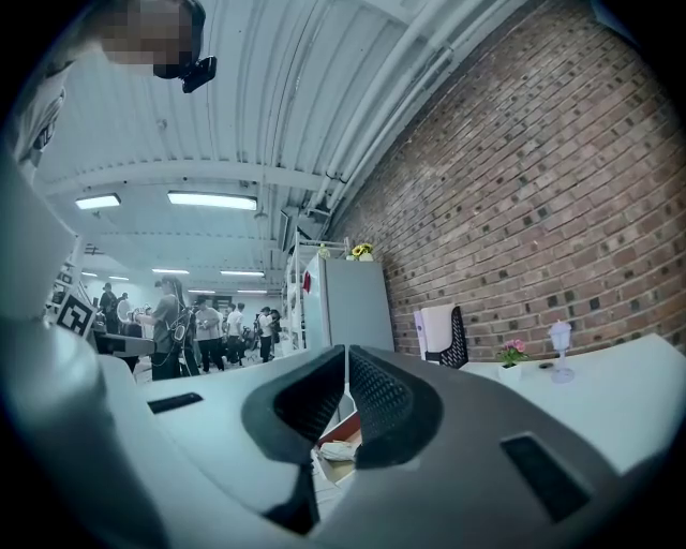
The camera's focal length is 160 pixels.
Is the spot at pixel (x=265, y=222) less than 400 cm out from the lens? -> yes
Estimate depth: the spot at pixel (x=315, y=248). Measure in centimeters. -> 180.6 cm
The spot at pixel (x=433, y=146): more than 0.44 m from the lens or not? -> yes
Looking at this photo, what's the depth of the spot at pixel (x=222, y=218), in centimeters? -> 265.8 cm
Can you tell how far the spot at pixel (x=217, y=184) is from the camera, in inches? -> 74.9 in
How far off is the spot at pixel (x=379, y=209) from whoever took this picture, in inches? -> 59.6 in
